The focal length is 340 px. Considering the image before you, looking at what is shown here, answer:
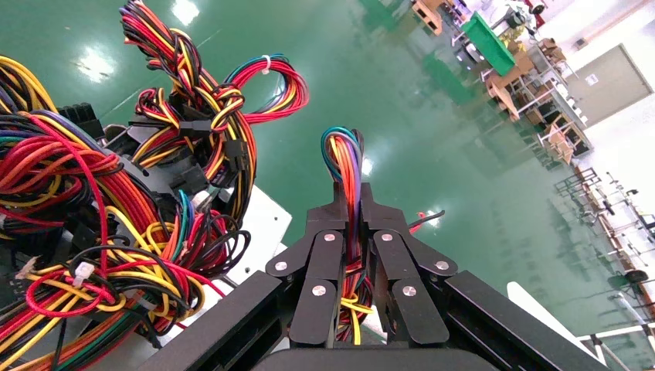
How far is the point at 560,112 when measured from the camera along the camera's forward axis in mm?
5383

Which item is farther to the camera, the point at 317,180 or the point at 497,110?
the point at 497,110

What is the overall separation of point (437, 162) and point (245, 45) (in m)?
1.76

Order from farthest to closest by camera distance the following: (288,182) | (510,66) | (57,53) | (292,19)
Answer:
(510,66) > (292,19) > (288,182) > (57,53)

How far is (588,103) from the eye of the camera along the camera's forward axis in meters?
5.61

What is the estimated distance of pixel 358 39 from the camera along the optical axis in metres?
3.03

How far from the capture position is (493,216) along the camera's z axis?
3.03 meters

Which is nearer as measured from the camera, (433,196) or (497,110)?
(433,196)

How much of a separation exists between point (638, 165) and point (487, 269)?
4510mm

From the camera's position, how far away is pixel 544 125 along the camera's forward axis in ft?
18.19

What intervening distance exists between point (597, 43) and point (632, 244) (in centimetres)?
309.7

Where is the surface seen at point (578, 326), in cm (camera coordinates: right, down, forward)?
(229.1, 126.5, 307.7)

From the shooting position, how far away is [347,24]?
9.956ft

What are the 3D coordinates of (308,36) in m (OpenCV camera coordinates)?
(-0.159, -1.145, 2.519)

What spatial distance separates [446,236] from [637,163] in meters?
4.87

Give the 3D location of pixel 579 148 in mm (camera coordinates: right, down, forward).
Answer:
(4426, -719, 5912)

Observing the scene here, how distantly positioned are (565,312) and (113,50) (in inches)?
152.41

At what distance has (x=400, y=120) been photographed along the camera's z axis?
2784mm

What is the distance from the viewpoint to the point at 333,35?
2755mm

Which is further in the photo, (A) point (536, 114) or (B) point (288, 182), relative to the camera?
(A) point (536, 114)

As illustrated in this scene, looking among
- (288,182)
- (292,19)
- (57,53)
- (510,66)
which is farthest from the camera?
(510,66)

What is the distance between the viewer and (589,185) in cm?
549.0

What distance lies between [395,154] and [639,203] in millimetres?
4791
